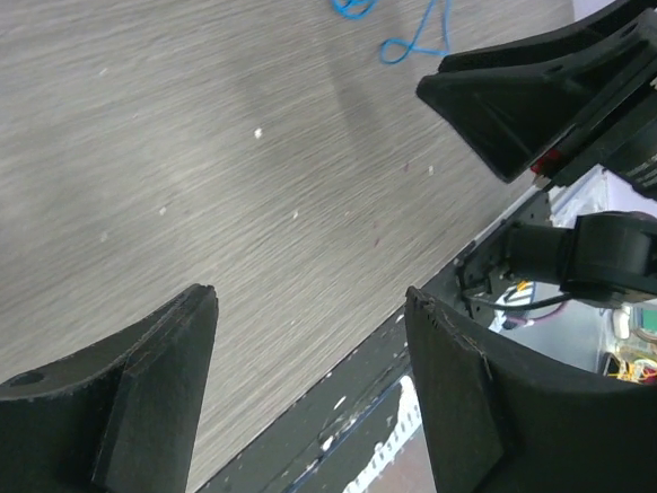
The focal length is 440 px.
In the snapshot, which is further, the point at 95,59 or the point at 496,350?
the point at 95,59

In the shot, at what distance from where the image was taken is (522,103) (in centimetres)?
23.4

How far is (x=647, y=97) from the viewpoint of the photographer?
7.77 inches

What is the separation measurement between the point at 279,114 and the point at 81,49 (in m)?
0.120

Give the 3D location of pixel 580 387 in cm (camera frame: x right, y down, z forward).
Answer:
(3.5, 2.0, 6.3)

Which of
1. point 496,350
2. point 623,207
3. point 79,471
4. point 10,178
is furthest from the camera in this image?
point 623,207

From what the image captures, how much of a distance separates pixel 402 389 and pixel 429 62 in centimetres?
29.6

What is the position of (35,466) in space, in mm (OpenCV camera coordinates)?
(-38, 29, 57)

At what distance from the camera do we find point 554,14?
0.534 metres

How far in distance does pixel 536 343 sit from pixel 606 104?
45.8 cm

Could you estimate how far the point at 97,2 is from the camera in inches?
8.50

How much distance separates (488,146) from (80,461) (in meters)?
0.255

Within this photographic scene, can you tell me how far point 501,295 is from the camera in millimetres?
503

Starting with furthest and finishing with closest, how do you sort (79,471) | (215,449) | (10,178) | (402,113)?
(402,113) → (215,449) → (10,178) → (79,471)

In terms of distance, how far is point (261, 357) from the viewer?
306 mm

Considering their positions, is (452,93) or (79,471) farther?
(452,93)

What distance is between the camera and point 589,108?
0.697ft

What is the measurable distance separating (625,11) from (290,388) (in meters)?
0.303

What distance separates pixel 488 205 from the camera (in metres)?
0.480

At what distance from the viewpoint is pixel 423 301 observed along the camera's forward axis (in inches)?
4.92

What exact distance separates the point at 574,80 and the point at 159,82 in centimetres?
21.2

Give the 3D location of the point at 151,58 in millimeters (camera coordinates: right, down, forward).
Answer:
(-96, -102, 236)
